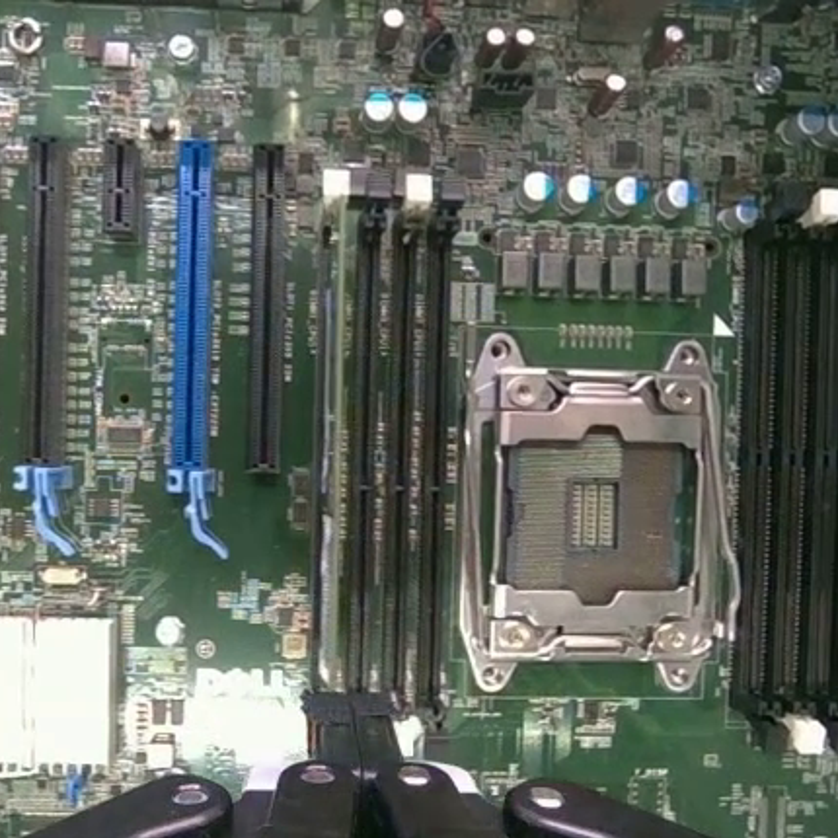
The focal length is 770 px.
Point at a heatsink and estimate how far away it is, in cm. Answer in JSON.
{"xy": [32, 683], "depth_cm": 21.0}
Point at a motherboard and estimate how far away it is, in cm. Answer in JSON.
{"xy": [291, 349], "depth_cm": 22.0}
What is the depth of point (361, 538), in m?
0.220
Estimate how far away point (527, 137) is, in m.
0.222
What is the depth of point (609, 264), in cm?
21.9
